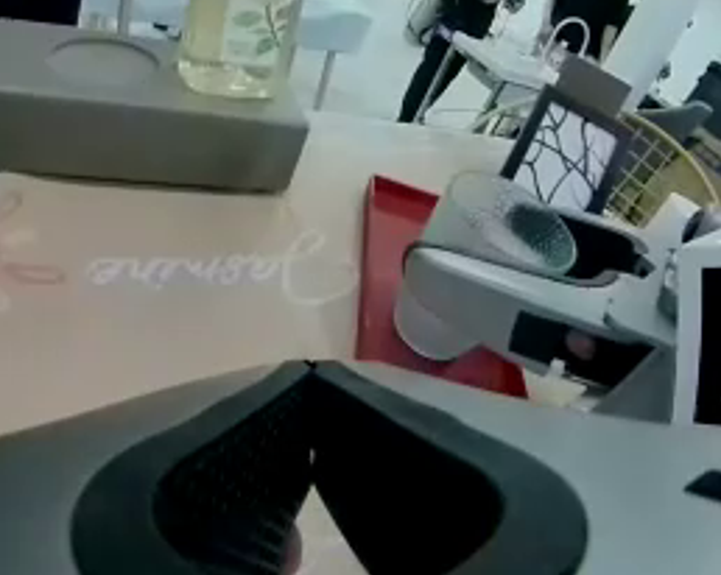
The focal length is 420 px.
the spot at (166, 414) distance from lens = 9 centimetres
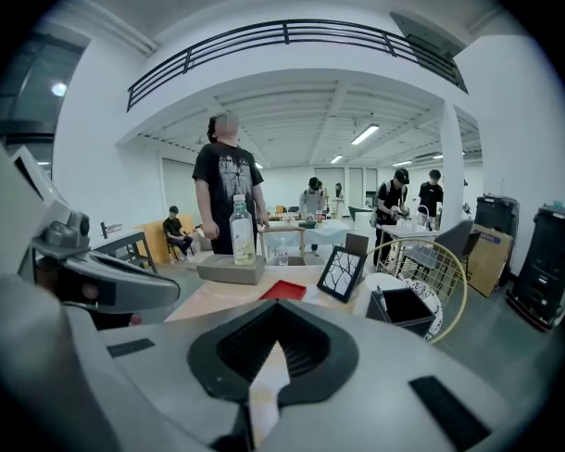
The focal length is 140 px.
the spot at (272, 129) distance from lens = 289 centimetres
